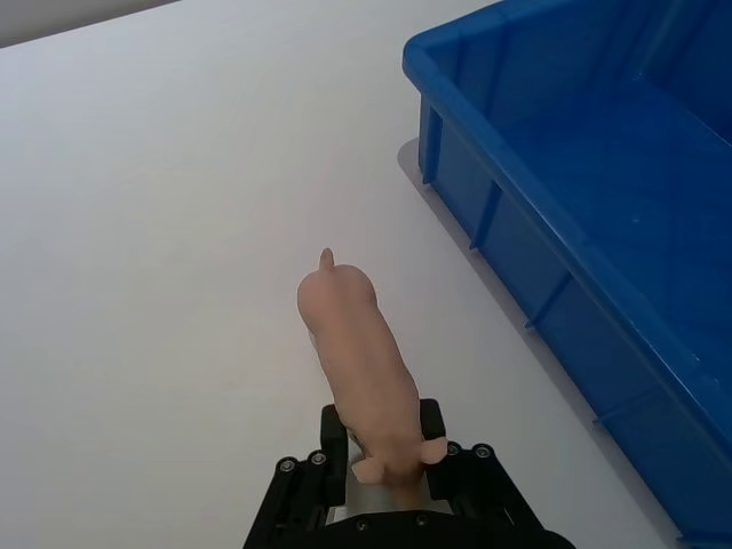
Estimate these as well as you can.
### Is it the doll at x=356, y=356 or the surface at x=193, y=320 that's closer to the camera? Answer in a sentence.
The doll at x=356, y=356 is the nearer one.

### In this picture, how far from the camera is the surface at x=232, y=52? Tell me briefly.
Looks like 302 mm.

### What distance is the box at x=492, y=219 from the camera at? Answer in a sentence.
The box at x=492, y=219 sits about 193 mm away.

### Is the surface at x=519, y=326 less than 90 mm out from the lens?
no

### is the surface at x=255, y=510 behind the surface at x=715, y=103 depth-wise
no

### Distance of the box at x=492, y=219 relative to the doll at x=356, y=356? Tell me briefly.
Roughly 85 mm.

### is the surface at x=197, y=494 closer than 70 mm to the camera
no

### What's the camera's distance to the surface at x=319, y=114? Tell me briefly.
Depth: 272 mm.

